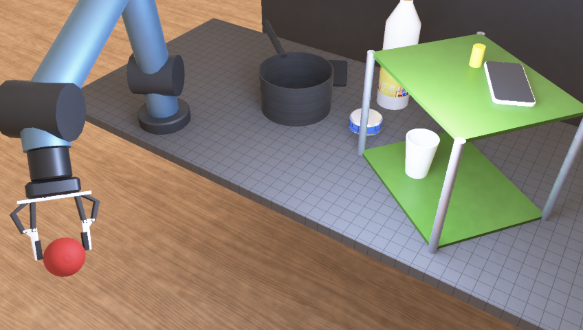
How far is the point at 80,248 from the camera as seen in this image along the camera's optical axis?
2.940ft

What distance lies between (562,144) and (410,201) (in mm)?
473

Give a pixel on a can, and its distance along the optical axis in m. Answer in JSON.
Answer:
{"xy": [372, 122], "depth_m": 1.310}

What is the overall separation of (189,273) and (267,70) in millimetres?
956

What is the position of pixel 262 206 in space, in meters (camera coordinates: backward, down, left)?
(-2.292, 0.185, 0.127)

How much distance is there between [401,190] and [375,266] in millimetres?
948

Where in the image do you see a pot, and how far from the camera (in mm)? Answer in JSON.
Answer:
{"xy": [294, 76], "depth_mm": 1479}

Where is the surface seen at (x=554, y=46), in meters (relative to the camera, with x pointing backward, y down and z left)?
(-1.573, -0.362, -0.802)

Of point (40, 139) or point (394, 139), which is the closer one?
point (40, 139)

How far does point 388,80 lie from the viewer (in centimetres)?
136.6

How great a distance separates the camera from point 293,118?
1340mm

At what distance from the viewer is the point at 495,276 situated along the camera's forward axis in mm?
975

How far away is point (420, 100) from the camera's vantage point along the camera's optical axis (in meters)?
0.95

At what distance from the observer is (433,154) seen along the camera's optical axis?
3.730 ft

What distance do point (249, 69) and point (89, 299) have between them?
1056 millimetres

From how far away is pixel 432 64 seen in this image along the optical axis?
1.05m

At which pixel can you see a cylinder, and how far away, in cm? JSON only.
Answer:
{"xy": [477, 55], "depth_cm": 102.2}

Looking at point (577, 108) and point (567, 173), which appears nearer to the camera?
point (577, 108)

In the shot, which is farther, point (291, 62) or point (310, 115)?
point (291, 62)

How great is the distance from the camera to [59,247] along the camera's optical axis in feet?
2.87

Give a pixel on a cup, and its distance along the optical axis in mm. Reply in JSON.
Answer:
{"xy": [419, 155], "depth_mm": 1128}
